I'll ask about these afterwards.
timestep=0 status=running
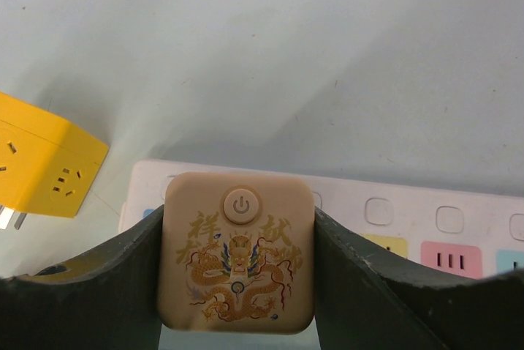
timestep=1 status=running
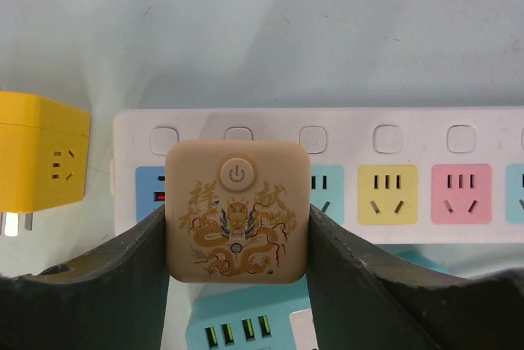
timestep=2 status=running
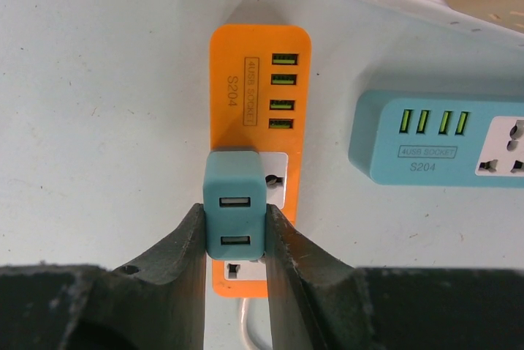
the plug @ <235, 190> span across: 2.5 cm.
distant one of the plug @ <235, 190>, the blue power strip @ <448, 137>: The blue power strip.
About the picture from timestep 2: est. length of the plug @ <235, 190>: 5.0 cm.
